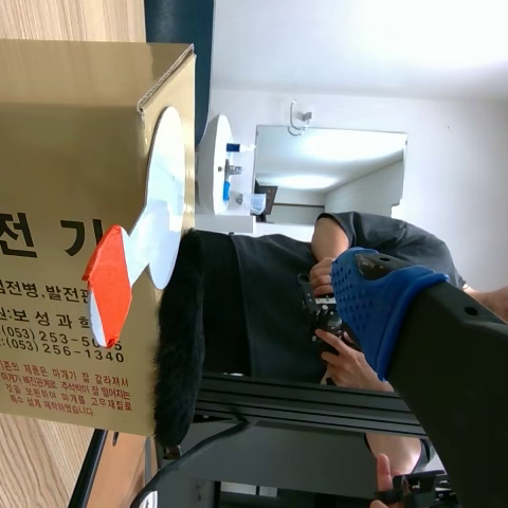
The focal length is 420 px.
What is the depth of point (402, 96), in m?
2.578
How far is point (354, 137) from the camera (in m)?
2.680
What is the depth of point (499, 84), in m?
2.299
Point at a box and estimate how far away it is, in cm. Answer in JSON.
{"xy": [11, 145], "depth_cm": 13.8}
